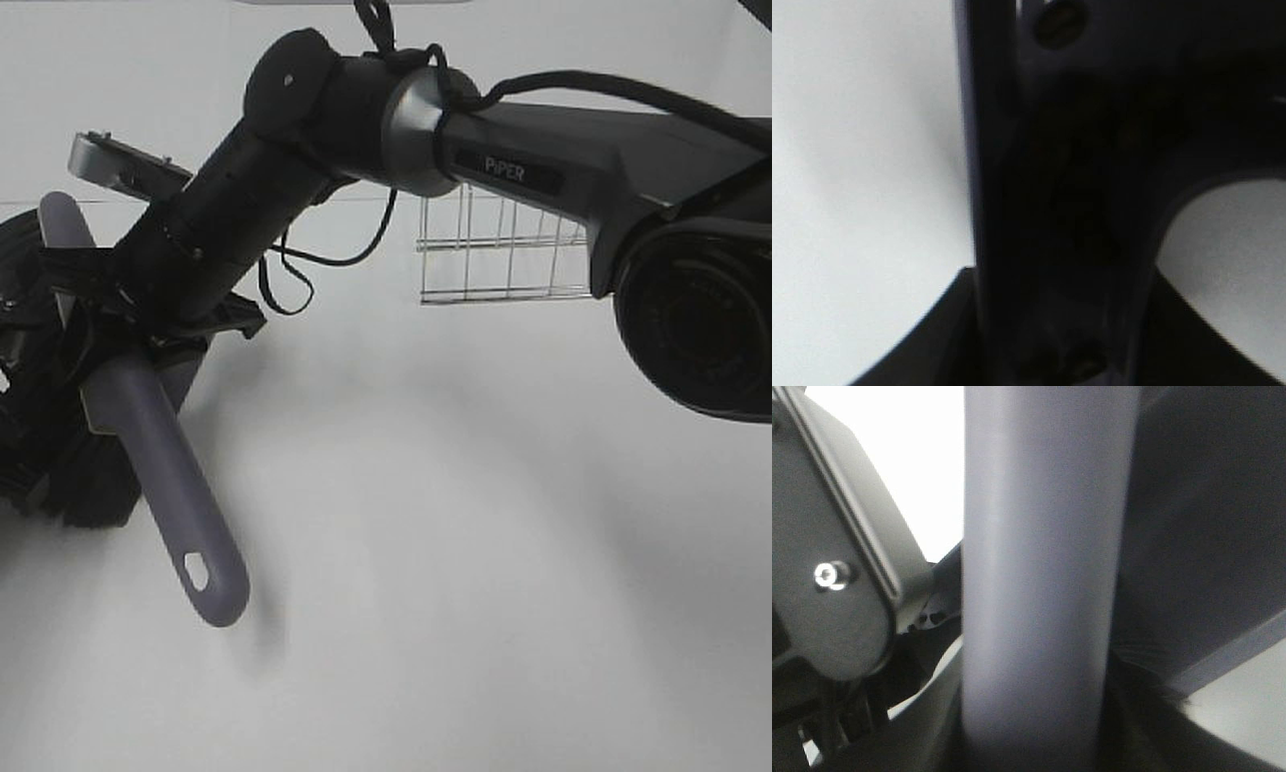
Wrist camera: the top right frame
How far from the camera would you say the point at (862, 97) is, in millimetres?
It's roughly 143 mm from the lens.

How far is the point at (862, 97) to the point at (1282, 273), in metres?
That's roughly 0.117 m.

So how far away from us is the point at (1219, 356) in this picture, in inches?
Maybe 3.3 in.

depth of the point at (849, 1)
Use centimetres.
I'd say 13.0 cm.

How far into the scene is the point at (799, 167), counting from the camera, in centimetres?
Around 15.9 cm.

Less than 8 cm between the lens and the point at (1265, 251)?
No

